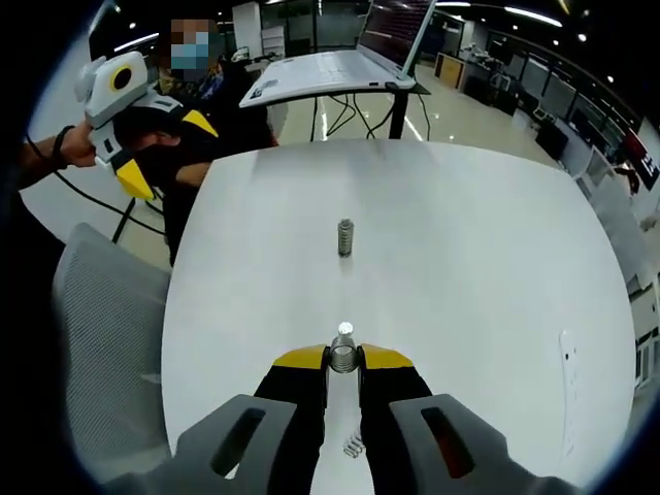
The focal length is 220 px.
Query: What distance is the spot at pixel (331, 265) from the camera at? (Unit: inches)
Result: 10.1 in
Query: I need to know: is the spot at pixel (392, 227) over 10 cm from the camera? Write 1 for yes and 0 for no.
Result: 1
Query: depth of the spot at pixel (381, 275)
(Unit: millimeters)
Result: 248 mm
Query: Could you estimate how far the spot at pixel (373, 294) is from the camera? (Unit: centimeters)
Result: 23.6 cm
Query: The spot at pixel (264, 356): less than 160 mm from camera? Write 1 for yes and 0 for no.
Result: 0
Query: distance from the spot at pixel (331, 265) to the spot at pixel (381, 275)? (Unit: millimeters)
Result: 59 mm
